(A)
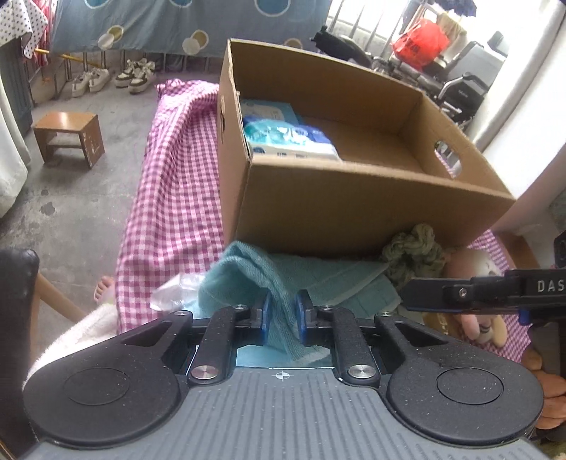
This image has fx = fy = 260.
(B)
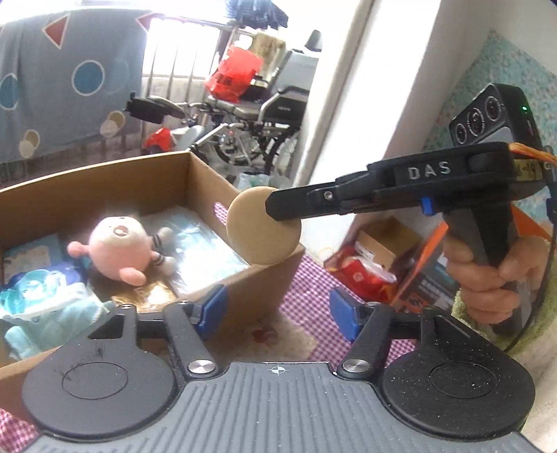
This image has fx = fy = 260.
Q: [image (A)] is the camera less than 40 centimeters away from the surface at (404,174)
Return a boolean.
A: True
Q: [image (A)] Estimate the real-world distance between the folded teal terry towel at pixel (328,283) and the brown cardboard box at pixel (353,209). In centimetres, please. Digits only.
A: 6.4
